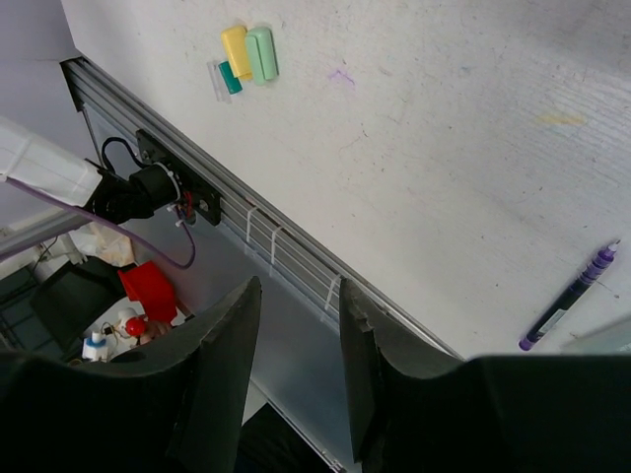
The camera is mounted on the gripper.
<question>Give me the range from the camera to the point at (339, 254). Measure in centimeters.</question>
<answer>43 cm</answer>
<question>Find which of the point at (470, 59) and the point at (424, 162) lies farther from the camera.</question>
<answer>the point at (424, 162)</answer>
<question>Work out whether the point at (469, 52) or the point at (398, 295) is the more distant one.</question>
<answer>the point at (398, 295)</answer>
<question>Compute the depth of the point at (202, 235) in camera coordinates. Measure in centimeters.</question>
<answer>67 cm</answer>
